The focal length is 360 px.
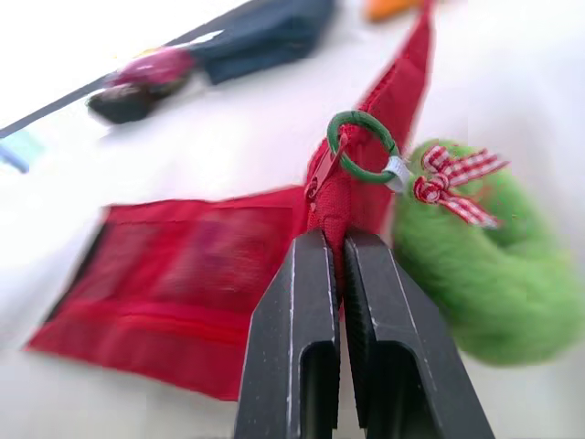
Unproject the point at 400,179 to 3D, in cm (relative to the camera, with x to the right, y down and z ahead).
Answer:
(3.0, -1.1, 9.9)

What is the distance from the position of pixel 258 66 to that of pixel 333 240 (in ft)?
1.712

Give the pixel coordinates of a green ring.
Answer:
(363,147)

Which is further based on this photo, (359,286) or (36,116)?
(36,116)

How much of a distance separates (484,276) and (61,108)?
1.255 m

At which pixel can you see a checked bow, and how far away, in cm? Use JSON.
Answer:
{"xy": [443, 181], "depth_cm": 10.5}

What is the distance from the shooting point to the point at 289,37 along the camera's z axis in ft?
1.627

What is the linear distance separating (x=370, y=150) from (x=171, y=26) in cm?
92.7

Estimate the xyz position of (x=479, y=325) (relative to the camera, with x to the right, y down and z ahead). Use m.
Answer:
(0.048, 0.027, 0.090)

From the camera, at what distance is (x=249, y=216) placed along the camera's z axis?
0.280 metres

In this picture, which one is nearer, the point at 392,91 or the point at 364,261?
the point at 364,261

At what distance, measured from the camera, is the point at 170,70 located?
2.113 ft

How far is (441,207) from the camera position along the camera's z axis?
103 millimetres

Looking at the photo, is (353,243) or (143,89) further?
(143,89)

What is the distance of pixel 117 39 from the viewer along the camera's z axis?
89.8 cm

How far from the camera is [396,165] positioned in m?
0.100

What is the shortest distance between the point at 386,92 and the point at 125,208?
15.23 inches

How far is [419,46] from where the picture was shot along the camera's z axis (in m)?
0.134

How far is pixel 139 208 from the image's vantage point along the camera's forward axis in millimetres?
407
